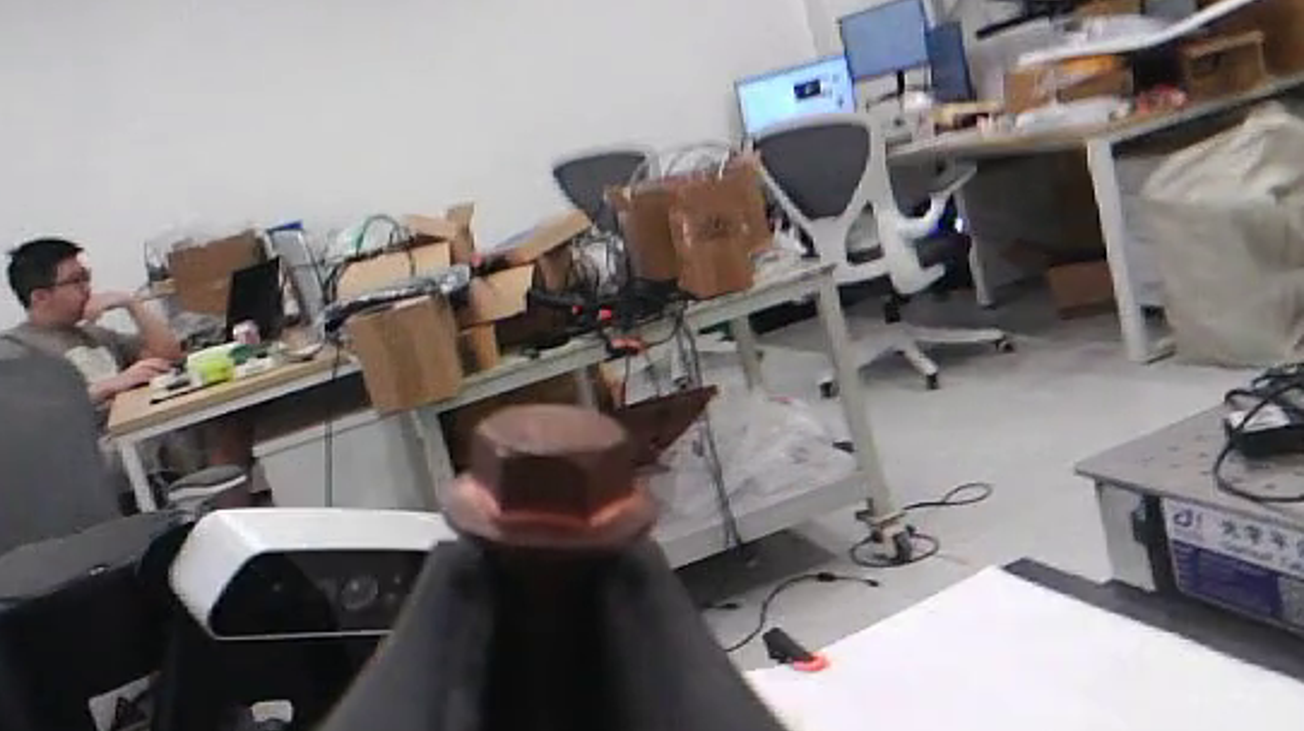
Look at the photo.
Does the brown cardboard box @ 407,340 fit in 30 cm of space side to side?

yes

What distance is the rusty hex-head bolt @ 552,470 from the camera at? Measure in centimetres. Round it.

The rusty hex-head bolt @ 552,470 sits about 10 cm away.

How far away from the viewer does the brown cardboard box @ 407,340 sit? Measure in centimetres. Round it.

The brown cardboard box @ 407,340 sits about 223 cm away.

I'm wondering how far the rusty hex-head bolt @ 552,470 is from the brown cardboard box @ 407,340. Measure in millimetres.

Close to 2146 mm.

